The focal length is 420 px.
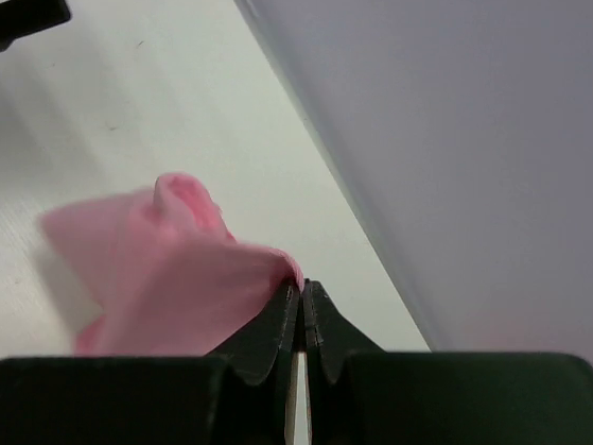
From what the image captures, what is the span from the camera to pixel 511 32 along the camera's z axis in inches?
17.86

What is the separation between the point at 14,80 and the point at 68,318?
0.27 metres

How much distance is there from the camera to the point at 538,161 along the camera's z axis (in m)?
0.49

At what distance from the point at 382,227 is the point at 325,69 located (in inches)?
10.77

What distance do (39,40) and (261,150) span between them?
0.999 feet

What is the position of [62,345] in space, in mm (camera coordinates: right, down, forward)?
(-242, 127, 428)

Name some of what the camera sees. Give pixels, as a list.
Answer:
- pink t-shirt (166, 269)

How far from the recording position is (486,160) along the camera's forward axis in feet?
1.76

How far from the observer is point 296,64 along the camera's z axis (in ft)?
2.26

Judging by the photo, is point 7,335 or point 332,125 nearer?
point 7,335

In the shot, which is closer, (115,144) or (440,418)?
(440,418)

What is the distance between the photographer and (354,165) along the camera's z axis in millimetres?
696

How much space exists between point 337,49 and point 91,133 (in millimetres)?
362

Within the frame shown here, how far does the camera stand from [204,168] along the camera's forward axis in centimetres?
57.0

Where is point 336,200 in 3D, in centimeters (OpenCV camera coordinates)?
(6.6, -3.6, 68.8)

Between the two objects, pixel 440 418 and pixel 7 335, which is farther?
pixel 7 335

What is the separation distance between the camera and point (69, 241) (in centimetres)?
44.8

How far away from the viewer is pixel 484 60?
19.10 inches
